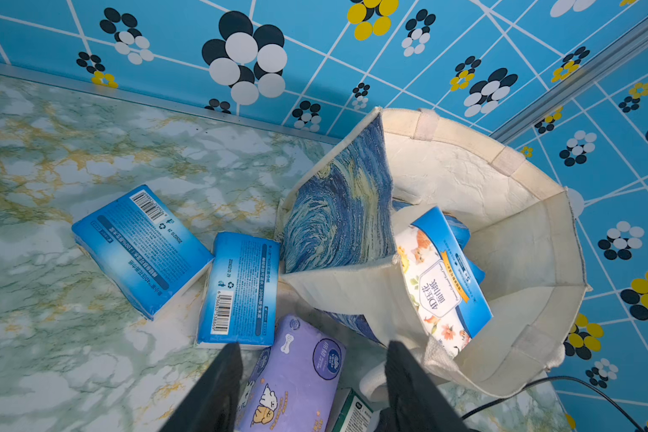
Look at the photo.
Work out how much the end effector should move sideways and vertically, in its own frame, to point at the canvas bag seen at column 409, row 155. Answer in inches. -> 5.2 inches right, then 1.4 inches down
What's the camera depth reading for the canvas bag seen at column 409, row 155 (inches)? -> around 14.7 inches
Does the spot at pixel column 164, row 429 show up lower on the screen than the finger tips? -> yes
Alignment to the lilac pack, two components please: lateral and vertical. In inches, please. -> 1.1 inches left, then 10.7 inches down
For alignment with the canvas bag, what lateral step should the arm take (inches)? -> 5.2 inches right
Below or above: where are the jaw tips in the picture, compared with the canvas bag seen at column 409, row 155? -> below
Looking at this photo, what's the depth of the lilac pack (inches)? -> around 13.3 inches
